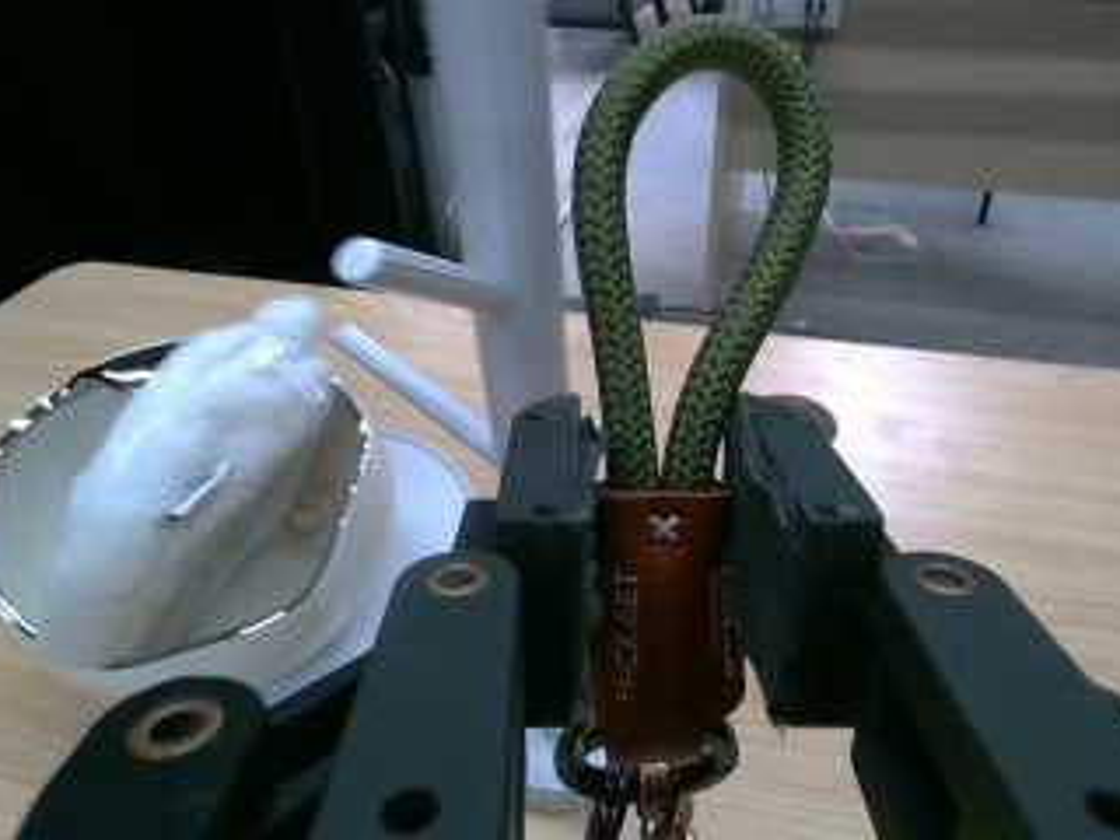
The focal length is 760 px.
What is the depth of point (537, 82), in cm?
13.6
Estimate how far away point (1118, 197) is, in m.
1.33
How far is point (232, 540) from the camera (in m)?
0.24
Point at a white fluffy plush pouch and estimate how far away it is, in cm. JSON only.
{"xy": [190, 477], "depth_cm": 20.6}
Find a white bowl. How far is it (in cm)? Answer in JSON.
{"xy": [323, 575], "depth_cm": 24.6}
